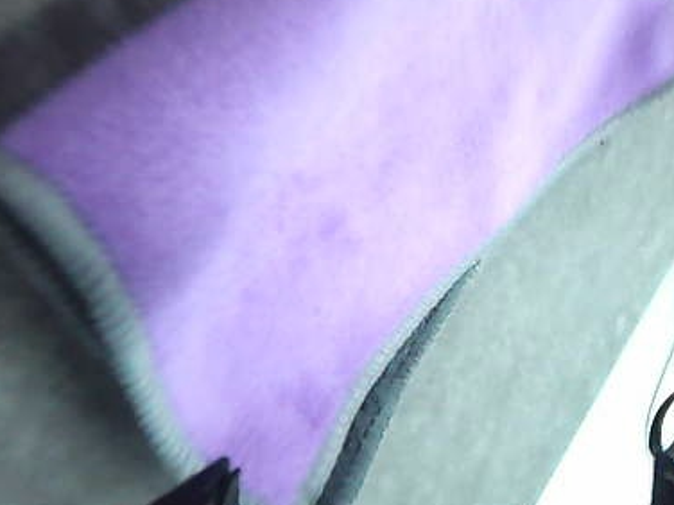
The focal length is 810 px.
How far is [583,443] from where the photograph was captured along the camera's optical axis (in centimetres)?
36.4

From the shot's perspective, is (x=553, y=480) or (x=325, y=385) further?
(x=553, y=480)

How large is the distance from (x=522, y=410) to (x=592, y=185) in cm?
9.1

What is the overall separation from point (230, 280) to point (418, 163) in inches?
2.68

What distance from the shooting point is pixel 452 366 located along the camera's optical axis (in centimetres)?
25.9

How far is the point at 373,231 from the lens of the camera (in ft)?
0.659

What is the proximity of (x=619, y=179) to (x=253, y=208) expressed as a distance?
0.209 m

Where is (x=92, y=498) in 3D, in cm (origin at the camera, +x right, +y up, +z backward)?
(-4.8, -4.9, -16.8)

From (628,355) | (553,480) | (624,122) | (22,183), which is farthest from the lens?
(628,355)

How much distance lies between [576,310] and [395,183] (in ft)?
0.494

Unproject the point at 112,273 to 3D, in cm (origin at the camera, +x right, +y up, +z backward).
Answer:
(-3.6, -0.3, -13.9)

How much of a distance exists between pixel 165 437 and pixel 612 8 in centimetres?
20.6

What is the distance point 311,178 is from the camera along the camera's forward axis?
0.178 meters

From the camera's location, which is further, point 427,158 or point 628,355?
point 628,355

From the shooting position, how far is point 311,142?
173 millimetres

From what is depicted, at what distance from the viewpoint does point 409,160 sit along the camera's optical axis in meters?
0.206

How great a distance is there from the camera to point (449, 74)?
0.691 ft

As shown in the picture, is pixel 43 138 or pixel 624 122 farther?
pixel 624 122

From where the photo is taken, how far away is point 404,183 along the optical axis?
206mm

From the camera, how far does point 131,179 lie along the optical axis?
13.9cm

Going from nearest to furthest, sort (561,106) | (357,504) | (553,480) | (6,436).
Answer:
(6,436), (357,504), (561,106), (553,480)

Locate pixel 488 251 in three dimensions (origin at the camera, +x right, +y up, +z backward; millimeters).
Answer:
(47, 0, -252)
